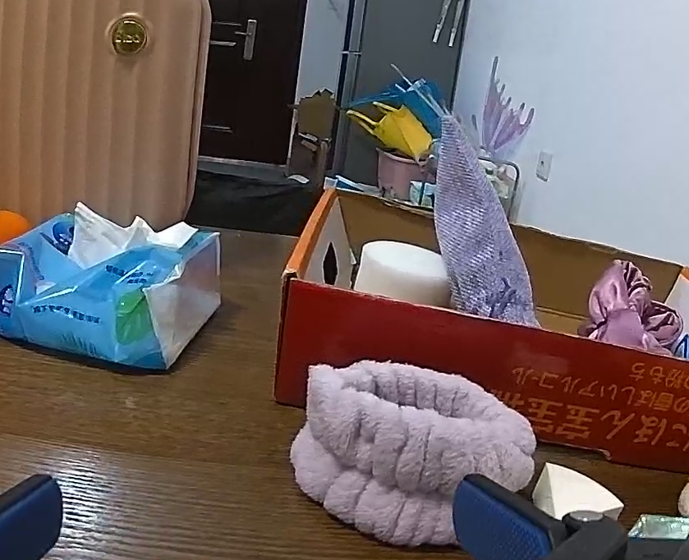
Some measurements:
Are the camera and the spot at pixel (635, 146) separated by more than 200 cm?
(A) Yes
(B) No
(B)
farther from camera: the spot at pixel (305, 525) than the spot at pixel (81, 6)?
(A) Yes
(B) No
(B)
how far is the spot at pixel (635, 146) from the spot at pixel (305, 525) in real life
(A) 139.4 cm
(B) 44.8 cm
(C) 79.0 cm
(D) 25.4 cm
(A)
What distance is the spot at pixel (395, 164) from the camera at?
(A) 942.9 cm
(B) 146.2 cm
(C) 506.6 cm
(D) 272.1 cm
(D)
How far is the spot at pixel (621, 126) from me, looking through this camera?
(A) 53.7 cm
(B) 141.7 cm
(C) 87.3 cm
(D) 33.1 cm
(B)
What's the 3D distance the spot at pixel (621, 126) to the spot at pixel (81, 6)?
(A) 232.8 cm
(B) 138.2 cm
(B)
